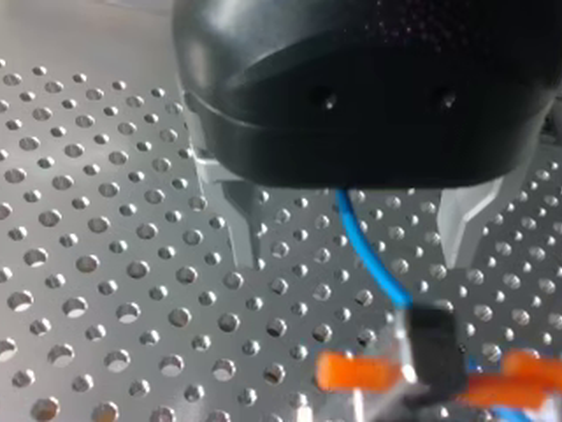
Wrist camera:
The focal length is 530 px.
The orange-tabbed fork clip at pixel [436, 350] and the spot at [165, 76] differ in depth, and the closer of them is the orange-tabbed fork clip at pixel [436, 350].
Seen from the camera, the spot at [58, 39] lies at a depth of 12.0 inches.
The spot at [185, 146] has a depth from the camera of 10.9 inches.
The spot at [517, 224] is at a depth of 11.4 inches.
